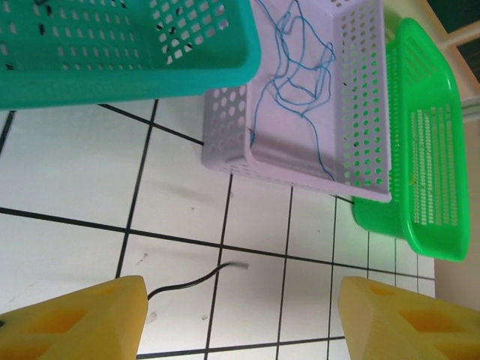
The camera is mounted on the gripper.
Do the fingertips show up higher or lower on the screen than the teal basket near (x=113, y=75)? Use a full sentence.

The fingertips are lower in the photo.

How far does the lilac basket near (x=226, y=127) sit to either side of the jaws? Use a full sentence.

The lateral offset of the lilac basket near (x=226, y=127) from the gripper fingertips is 1.4 cm left.

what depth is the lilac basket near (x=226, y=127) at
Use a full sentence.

From the viewpoint of this photo, the lilac basket near (x=226, y=127) is 27.1 cm away.

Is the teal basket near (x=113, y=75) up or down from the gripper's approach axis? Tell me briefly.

Move the gripper up.

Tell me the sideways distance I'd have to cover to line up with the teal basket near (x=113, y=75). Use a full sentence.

For the fingers to line up with the teal basket near (x=113, y=75), the hand should shift 6.7 cm left.

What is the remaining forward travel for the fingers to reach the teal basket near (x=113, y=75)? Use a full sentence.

The teal basket near (x=113, y=75) lies ahead of the gripper tips, along the gripper axis, by 9.3 cm.

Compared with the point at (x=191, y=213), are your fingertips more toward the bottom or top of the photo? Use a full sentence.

The fingertips are nearer the bottom of the photo than the point at (x=191, y=213).

